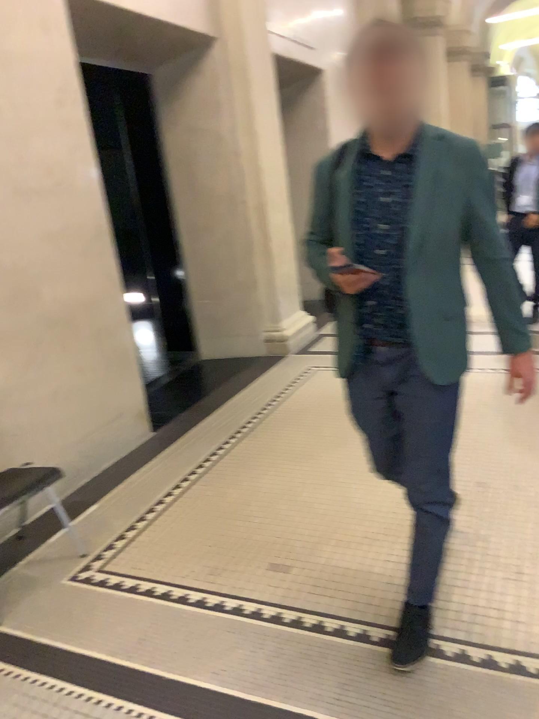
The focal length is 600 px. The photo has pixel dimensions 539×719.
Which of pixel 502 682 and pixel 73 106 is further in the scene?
pixel 73 106

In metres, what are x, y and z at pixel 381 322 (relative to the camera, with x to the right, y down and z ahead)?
(0.35, -0.11, 1.86)

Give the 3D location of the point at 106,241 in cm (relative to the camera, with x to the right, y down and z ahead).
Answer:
(-100, -71, 364)

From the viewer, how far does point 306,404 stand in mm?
4203

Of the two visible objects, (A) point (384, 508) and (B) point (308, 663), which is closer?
(B) point (308, 663)

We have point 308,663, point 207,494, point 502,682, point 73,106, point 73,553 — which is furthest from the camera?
point 73,106

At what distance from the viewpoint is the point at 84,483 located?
11.3 ft

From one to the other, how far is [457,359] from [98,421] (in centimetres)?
241

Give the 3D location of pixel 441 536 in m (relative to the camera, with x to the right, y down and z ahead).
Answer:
(0.56, 0.58, 1.95)

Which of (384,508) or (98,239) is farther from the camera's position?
(98,239)

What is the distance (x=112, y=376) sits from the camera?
3707 millimetres

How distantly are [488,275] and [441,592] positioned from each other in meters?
1.15

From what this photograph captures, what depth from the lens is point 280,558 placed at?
2.48 metres

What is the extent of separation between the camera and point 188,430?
13.2 ft

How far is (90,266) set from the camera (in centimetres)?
350

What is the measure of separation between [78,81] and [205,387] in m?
2.37

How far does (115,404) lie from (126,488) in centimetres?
65

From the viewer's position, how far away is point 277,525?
8.99ft

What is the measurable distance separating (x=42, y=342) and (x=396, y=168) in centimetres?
220

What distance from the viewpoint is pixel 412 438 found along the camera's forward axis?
74.0 inches

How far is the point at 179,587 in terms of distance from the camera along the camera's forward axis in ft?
7.84

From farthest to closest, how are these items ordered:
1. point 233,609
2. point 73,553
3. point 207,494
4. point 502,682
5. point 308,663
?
point 207,494 → point 73,553 → point 233,609 → point 308,663 → point 502,682

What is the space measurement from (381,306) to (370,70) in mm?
661
